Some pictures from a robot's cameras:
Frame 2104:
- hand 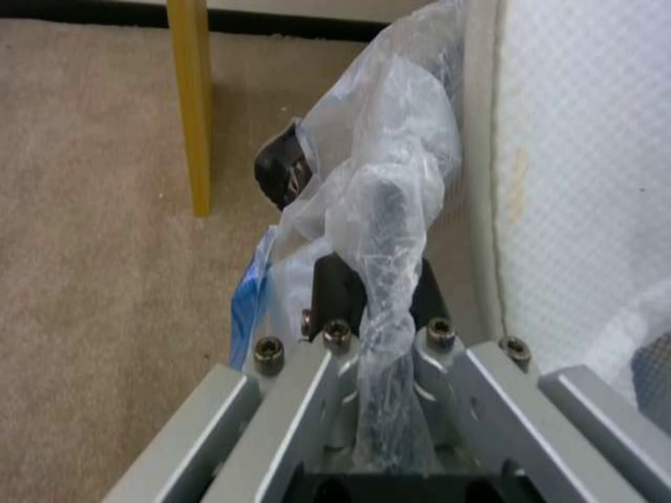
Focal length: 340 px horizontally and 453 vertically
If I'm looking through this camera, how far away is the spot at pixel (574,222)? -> 11.1 centimetres
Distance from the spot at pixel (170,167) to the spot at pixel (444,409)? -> 66.9 centimetres
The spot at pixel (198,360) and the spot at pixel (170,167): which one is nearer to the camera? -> the spot at pixel (198,360)
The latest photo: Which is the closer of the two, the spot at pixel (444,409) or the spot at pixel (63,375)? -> the spot at pixel (444,409)
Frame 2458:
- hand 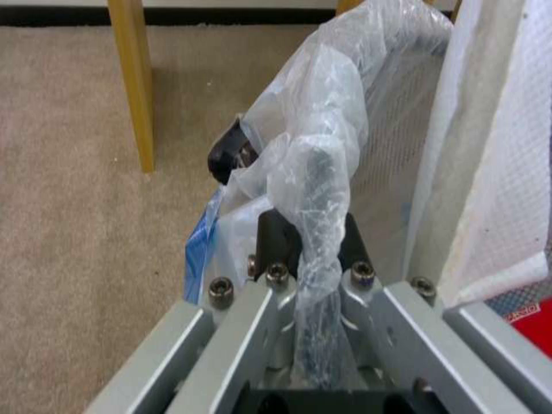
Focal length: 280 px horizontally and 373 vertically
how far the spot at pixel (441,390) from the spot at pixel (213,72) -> 95.0 centimetres
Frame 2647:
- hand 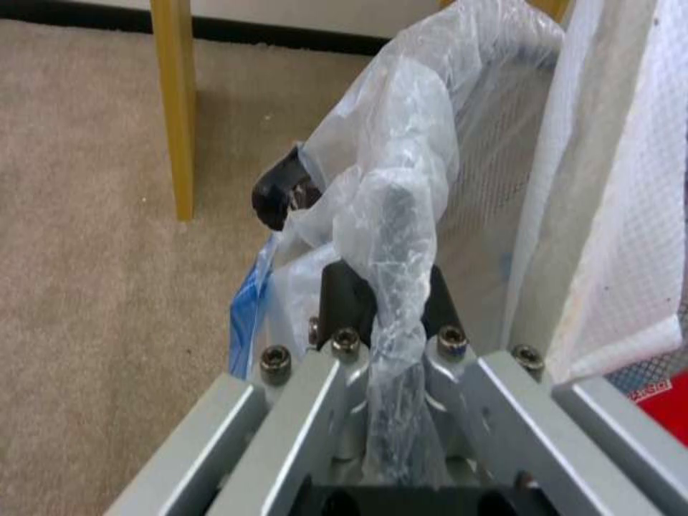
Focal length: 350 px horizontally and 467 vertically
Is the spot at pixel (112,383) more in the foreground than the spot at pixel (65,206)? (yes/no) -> yes
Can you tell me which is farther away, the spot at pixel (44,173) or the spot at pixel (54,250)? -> the spot at pixel (44,173)
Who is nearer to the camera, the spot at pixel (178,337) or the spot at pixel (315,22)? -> the spot at pixel (178,337)
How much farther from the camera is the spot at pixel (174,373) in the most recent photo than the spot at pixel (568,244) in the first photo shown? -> 33.6 centimetres
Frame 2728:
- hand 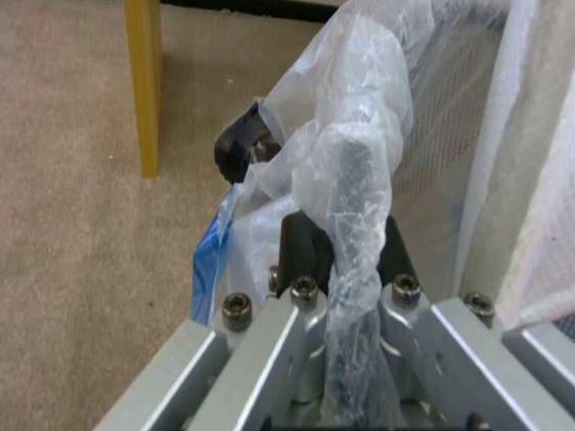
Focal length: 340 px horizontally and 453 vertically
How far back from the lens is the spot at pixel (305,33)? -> 113.4 centimetres
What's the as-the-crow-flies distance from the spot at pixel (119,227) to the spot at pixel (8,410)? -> 22.6 centimetres
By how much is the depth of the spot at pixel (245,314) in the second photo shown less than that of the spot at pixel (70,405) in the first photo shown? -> 30.0 centimetres
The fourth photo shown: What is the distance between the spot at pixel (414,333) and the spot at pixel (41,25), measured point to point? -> 109.3 centimetres
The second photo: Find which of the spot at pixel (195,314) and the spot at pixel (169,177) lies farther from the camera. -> the spot at pixel (169,177)
